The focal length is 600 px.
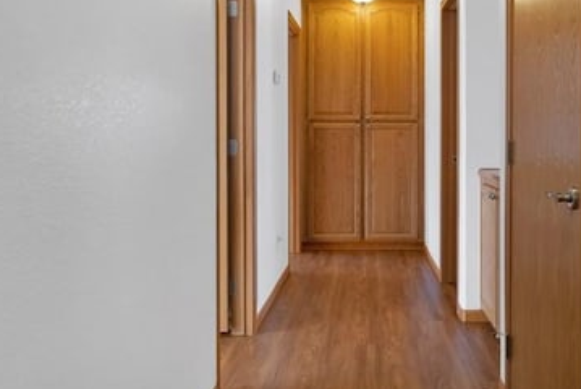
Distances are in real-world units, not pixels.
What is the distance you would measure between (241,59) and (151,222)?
158 cm

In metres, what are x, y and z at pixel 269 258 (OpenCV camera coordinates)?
(-0.12, 0.39, 3.82)

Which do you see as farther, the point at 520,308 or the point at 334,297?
the point at 334,297

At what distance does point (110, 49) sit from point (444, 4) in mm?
3141

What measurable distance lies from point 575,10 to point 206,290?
1.65m

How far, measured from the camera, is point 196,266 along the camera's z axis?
7.43 feet

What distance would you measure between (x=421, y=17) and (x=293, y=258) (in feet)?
8.17

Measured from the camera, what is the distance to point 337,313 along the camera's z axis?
3.69 m

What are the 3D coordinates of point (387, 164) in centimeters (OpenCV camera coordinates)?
(91, -28, 549)

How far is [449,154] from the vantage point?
14.2 ft

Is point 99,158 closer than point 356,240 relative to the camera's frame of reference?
Yes

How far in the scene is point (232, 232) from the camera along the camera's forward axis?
3310 mm

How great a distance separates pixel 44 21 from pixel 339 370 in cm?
211

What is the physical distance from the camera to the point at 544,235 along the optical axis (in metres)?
1.84

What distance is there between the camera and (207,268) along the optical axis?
2.42 meters

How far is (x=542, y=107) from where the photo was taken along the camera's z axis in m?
1.81

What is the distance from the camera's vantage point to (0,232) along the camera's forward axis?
1089 millimetres

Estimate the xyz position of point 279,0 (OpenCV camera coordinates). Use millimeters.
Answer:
(-79, -1369, 4147)

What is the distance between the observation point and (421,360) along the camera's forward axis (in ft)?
9.49

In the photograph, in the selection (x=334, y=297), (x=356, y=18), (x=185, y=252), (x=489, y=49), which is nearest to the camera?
(x=185, y=252)

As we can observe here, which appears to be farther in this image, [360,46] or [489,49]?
[360,46]

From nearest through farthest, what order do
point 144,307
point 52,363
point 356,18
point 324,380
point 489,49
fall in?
point 52,363 < point 144,307 < point 324,380 < point 489,49 < point 356,18

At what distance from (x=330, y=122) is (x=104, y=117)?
13.8ft
